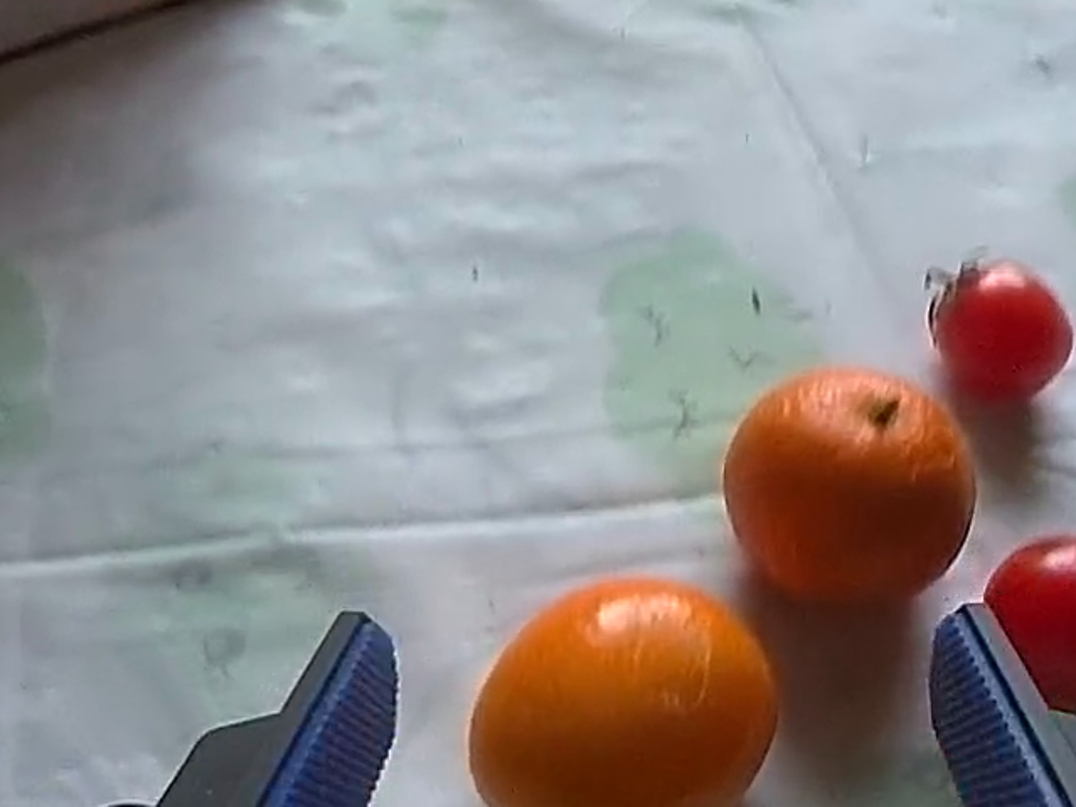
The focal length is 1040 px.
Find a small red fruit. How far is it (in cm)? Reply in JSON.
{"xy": [996, 322], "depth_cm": 19.2}
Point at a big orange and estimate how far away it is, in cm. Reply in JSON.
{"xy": [622, 725], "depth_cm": 12.0}
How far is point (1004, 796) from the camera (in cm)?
9.1
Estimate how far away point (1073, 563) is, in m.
0.151
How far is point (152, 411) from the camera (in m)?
0.174
